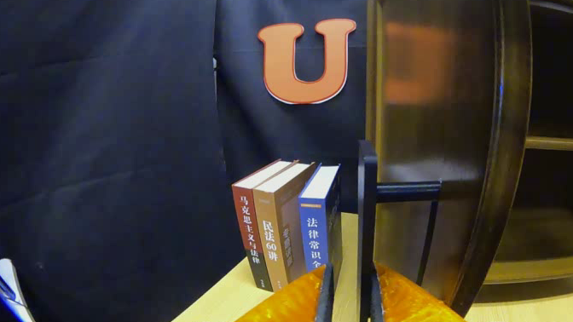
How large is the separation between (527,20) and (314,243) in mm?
413

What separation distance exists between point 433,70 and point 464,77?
3.9 centimetres

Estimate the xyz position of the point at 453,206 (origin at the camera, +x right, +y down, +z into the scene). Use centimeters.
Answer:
(7.7, 2.6, 11.0)

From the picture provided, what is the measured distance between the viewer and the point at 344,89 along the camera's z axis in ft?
2.492

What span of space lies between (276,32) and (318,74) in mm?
207

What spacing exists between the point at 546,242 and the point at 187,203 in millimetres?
964

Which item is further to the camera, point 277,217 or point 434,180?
point 277,217

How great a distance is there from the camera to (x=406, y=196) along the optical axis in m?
0.128

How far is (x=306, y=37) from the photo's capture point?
2.481 feet

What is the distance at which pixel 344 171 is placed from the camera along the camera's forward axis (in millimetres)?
859

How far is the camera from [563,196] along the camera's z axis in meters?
0.459

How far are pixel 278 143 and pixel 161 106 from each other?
397 mm

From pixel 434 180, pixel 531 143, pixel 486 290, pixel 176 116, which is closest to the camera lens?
pixel 434 180

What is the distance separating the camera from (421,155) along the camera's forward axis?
0.156 meters

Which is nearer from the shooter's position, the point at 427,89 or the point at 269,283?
the point at 427,89

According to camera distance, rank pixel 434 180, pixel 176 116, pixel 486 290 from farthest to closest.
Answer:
pixel 176 116 > pixel 486 290 > pixel 434 180

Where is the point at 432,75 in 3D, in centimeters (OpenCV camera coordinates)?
(7.9, -5.5, 12.9)

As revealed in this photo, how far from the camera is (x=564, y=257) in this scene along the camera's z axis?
11.43 inches

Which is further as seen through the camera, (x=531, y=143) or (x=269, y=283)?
(x=269, y=283)

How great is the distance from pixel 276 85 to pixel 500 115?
79.9 centimetres

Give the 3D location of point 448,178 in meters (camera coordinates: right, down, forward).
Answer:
(0.077, 0.011, 0.114)

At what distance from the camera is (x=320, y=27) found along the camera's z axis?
72.2cm

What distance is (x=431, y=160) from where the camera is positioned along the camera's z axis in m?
0.141
